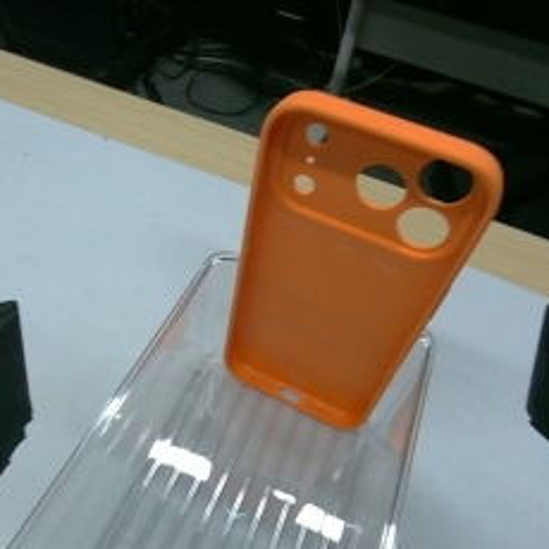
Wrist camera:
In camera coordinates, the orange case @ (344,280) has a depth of 8 inches.
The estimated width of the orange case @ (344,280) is 3 inches.
